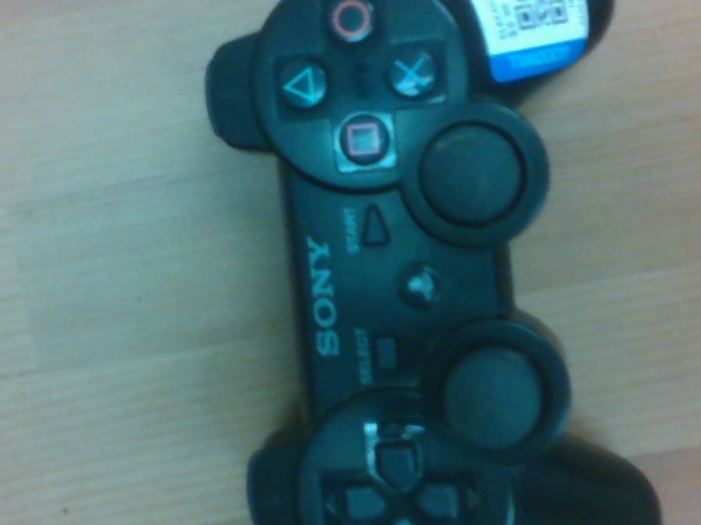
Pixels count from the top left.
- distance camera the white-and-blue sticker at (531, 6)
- 24 centimeters
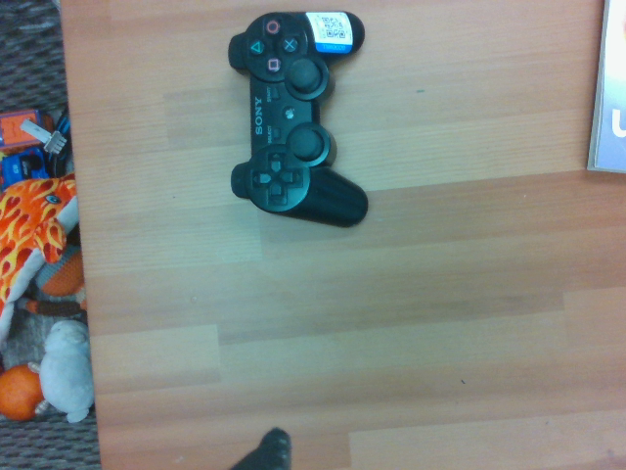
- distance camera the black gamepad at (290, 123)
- 40 centimeters
